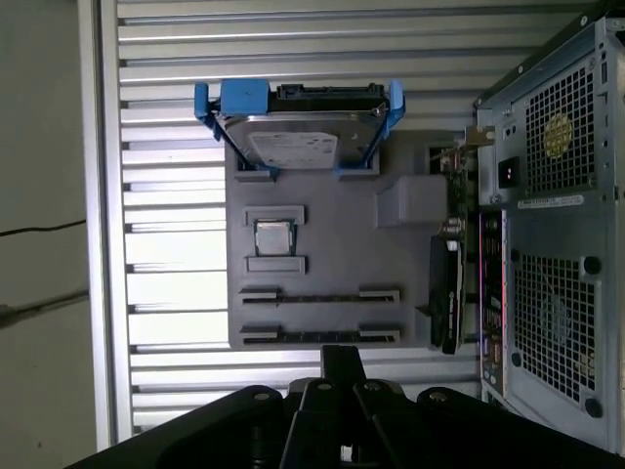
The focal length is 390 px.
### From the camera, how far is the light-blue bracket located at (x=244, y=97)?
0.212 m.

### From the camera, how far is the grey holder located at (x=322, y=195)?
0.364 m.

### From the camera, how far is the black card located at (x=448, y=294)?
0.294 m.

